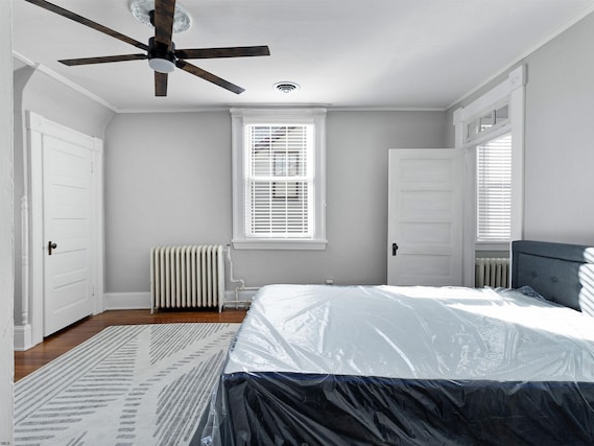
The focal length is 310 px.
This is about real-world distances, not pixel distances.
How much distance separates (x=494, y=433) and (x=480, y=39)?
8.97 feet

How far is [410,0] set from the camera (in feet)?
6.77

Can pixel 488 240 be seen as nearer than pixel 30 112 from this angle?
No

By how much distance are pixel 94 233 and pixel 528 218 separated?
4696 millimetres

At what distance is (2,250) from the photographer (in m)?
0.40

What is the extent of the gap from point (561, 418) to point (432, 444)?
0.49m

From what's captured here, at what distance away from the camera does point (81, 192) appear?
370 cm

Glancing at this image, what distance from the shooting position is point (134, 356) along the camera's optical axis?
2695 millimetres

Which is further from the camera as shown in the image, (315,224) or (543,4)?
(315,224)

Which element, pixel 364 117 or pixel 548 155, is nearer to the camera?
pixel 548 155

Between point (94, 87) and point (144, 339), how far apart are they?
274 centimetres

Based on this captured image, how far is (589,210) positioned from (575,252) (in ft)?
1.00

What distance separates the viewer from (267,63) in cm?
287

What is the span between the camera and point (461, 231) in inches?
143

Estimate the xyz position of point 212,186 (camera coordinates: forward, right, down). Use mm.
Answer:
(4119, -1113, -482)

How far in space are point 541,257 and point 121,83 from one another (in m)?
4.22

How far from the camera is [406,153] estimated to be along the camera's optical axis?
3.69 m

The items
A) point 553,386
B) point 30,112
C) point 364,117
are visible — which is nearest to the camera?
point 553,386

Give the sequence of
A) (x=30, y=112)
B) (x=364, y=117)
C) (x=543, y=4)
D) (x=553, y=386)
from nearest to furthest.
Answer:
(x=553, y=386) → (x=543, y=4) → (x=30, y=112) → (x=364, y=117)

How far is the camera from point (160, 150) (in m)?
4.11

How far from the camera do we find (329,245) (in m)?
4.08

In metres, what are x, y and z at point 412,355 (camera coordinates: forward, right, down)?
(1.38, 0.51, 0.59)

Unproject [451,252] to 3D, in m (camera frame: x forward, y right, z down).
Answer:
(3.65, 1.81, 0.34)
